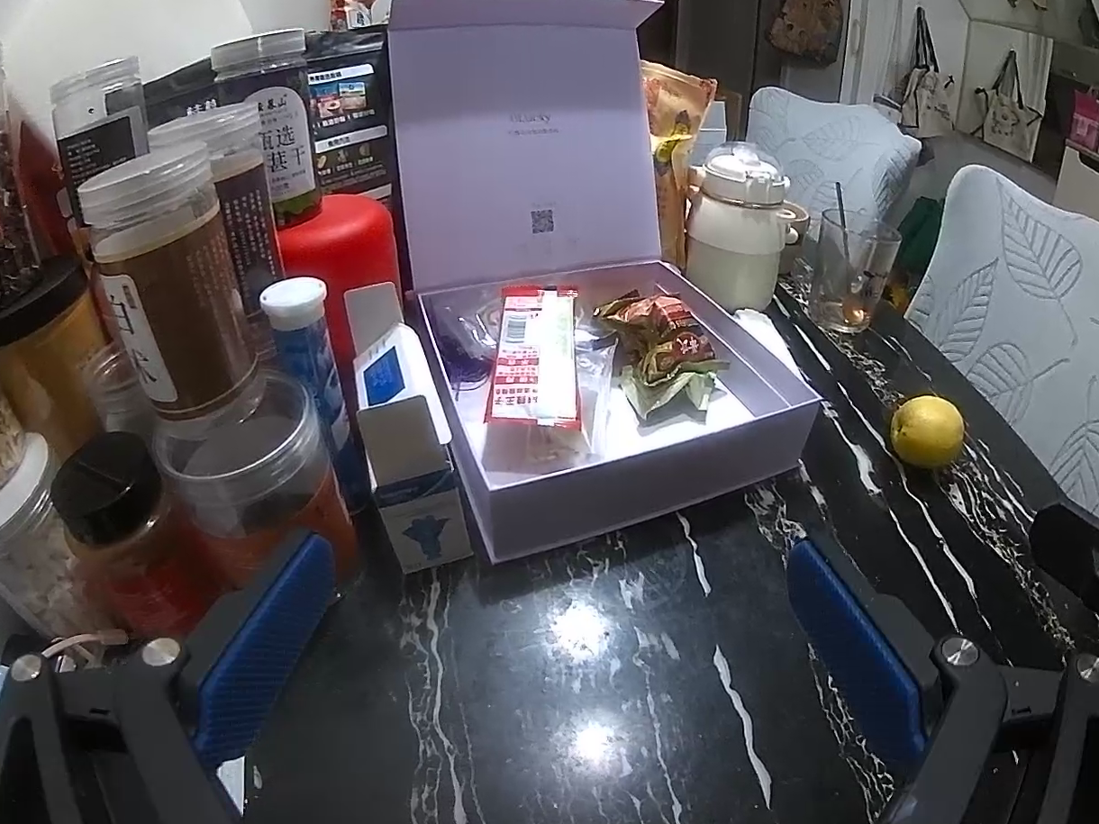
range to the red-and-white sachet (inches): 14.3
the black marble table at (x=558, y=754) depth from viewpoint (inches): 8.1
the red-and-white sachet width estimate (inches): 2.1
